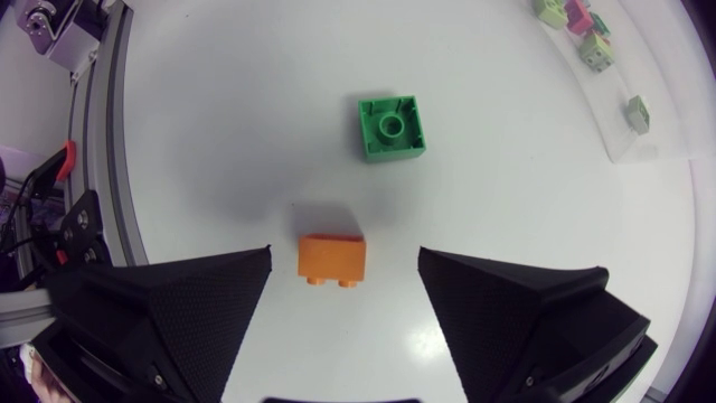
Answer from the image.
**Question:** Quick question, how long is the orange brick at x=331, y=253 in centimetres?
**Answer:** Around 3.0 centimetres

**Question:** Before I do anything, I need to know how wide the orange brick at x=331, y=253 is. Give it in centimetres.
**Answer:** Around 2.1 centimetres

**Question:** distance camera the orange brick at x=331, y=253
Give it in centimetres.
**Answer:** Around 11.6 centimetres

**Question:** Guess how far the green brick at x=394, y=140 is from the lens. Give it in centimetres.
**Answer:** Around 13.3 centimetres

